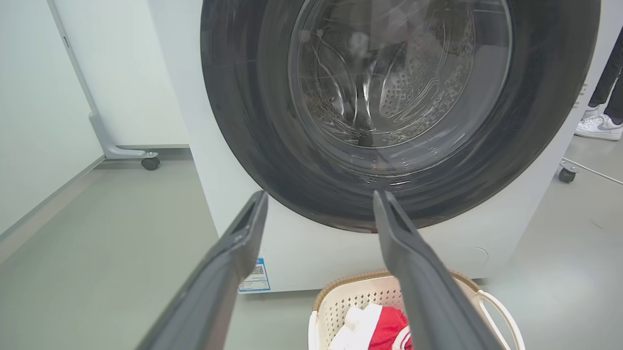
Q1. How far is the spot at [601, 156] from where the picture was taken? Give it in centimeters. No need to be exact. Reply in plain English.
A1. About 115 cm from the camera.

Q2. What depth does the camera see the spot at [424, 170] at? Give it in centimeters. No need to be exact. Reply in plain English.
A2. Around 42 cm.

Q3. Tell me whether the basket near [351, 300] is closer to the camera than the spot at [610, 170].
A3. Yes

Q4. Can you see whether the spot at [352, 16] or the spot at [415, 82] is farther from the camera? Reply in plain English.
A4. Farther: the spot at [415, 82]

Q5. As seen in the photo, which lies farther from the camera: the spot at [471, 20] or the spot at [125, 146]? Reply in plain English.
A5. Farther: the spot at [125, 146]

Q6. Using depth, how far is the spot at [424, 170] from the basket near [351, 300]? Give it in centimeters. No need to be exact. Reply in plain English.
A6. Approximately 27 cm.

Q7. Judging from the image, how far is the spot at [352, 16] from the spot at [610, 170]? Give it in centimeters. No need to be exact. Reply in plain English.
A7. 146 cm

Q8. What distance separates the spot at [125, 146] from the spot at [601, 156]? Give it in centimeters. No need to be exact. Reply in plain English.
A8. I'd say 228 cm.

